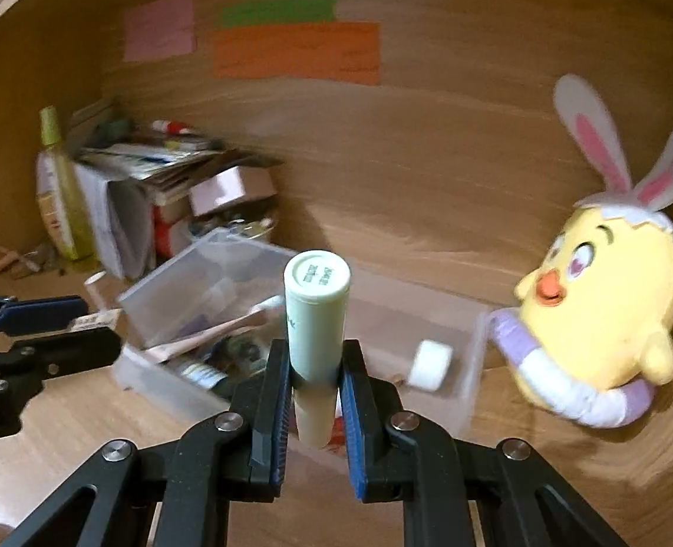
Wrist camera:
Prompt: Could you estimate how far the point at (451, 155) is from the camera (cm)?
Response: 32.8 centimetres

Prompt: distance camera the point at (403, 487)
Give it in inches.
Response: 2.5 inches

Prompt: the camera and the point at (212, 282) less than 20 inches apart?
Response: yes

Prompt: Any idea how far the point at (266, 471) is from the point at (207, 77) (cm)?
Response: 45.0 centimetres

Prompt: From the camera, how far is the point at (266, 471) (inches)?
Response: 2.5 inches

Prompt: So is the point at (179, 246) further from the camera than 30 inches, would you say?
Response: no

